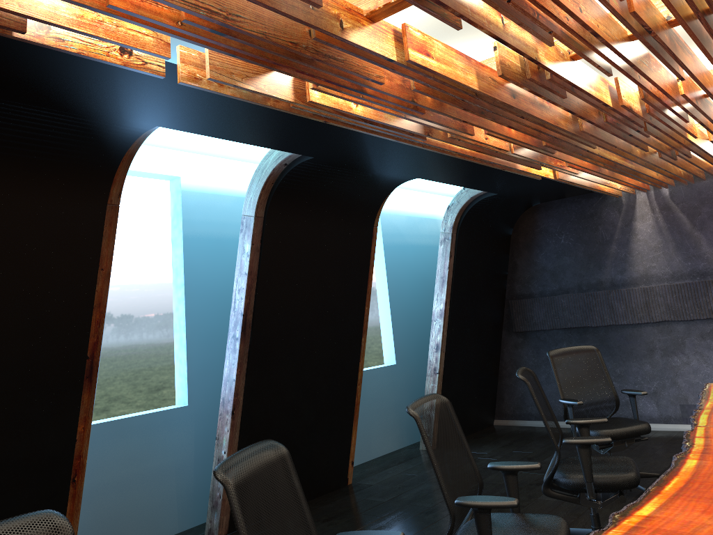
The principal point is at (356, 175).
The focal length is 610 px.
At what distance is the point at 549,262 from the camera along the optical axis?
868 centimetres

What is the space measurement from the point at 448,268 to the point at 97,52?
231 inches

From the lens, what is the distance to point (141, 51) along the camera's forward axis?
8.83 ft

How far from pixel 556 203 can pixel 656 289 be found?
67.6 inches

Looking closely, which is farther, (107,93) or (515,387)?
(515,387)

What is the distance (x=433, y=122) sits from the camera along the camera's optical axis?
161 inches

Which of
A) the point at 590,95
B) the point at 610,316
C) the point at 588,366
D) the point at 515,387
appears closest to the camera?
the point at 590,95

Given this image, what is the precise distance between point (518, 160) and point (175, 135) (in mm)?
3227

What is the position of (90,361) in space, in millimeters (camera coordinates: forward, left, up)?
(4277, 1865, -1302)

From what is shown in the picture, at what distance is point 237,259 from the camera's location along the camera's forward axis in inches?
214

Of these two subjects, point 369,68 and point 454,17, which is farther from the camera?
point 369,68

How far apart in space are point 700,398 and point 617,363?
3.30 metres

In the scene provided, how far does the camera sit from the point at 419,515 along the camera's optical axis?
5.23m

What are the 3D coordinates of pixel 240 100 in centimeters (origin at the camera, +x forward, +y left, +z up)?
(370, 70, 46)

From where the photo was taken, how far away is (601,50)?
3222mm

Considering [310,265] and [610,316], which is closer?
[310,265]

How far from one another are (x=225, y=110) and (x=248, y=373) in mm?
2621

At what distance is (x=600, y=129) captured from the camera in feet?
16.5

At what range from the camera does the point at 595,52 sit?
3.20 m

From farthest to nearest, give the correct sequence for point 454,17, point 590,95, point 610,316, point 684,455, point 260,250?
point 610,316, point 260,250, point 590,95, point 684,455, point 454,17

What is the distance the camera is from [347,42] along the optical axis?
2.81 metres

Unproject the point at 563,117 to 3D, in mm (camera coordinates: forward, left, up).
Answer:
(4617, -1566, 442)

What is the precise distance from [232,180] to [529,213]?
450cm
